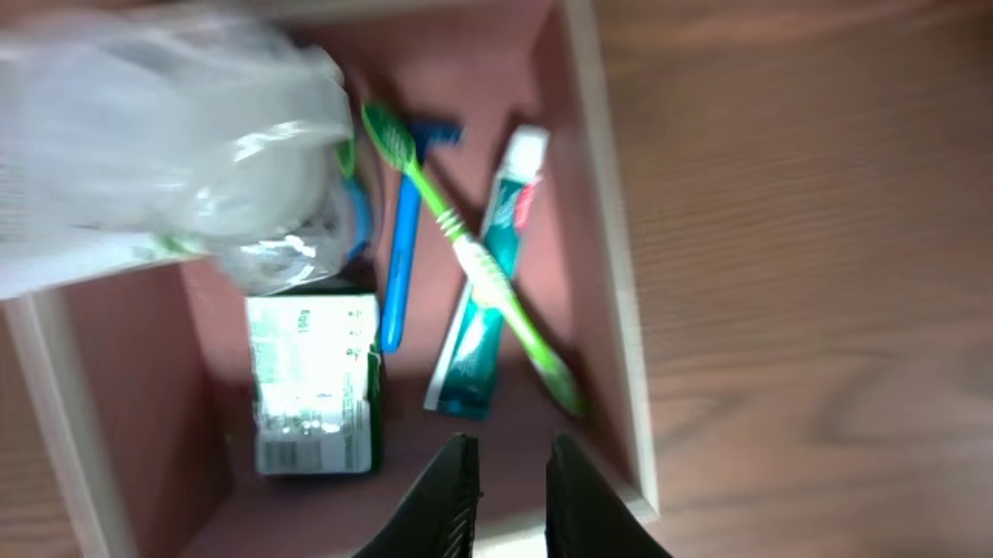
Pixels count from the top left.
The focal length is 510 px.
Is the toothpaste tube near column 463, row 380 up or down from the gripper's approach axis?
down
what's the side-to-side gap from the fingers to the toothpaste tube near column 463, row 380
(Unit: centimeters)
1.8 centimeters left
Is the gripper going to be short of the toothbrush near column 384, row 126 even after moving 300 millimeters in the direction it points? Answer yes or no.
no
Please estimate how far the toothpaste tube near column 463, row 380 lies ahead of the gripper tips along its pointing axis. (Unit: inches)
5.3 inches
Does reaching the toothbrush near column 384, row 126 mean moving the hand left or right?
left
